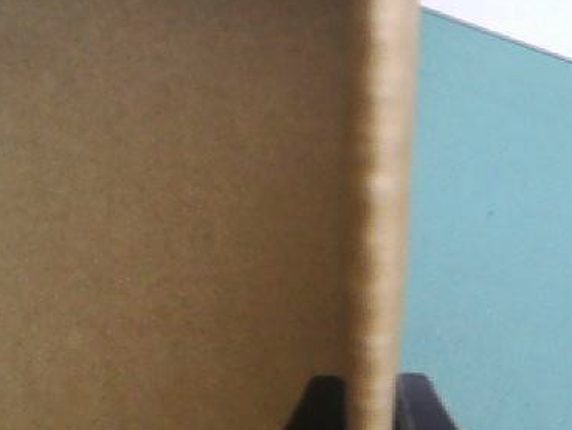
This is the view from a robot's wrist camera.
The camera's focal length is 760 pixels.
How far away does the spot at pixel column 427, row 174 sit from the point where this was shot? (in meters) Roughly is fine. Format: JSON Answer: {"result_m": 0.51}
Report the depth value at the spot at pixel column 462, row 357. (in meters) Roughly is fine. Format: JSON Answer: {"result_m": 0.45}
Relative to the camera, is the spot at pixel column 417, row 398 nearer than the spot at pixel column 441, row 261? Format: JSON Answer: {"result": true}
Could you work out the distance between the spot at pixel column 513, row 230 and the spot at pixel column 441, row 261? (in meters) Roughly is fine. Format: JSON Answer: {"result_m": 0.05}
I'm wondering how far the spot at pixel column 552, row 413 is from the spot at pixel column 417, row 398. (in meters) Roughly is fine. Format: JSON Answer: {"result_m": 0.37}
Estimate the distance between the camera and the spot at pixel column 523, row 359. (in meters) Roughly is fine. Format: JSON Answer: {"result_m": 0.45}
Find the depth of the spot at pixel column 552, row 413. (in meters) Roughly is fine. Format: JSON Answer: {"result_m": 0.44}
